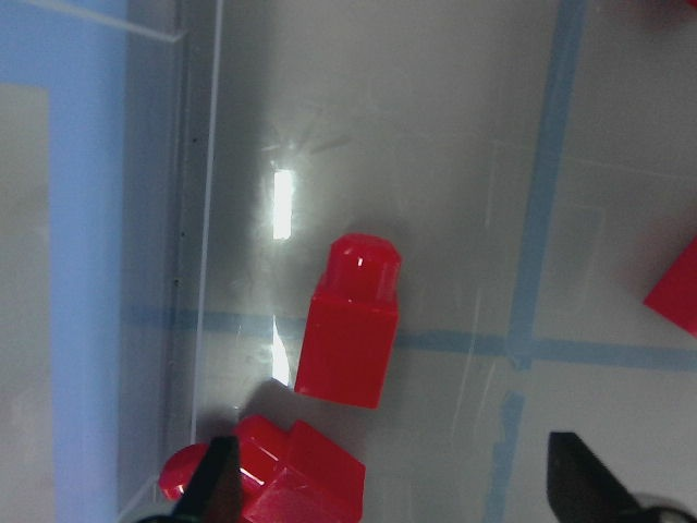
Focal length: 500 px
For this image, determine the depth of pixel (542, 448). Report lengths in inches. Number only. 8.9
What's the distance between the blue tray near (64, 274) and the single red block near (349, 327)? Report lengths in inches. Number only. 3.5
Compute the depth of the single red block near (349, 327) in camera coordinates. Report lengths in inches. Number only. 6.8
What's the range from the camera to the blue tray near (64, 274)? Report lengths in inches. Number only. 5.9
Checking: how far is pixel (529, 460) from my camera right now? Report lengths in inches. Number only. 8.9
